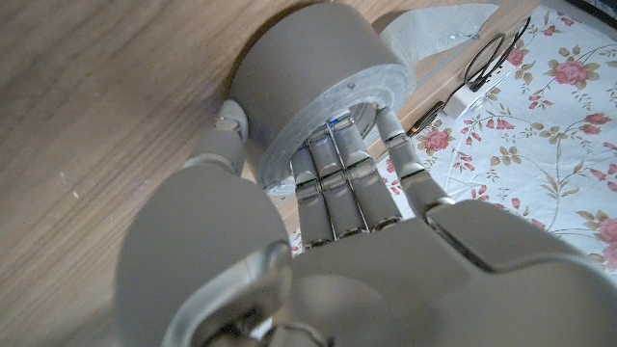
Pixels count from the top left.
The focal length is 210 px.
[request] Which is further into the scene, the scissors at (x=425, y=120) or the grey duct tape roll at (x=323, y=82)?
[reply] the scissors
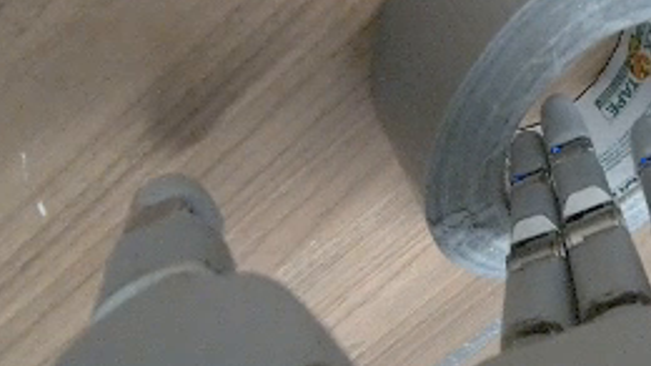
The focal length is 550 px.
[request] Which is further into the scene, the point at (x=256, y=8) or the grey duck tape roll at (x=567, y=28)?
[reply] the point at (x=256, y=8)
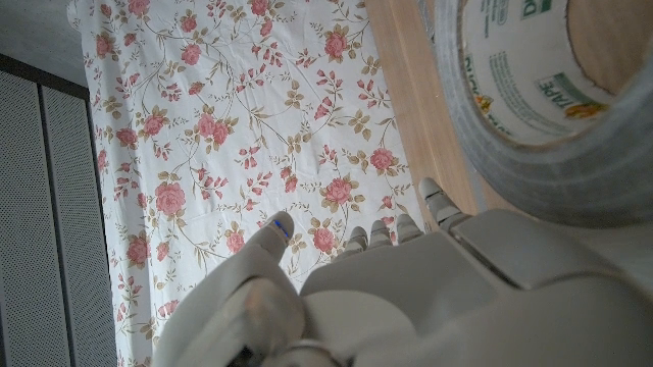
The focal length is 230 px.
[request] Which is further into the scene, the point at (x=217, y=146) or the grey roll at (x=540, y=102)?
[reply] the point at (x=217, y=146)
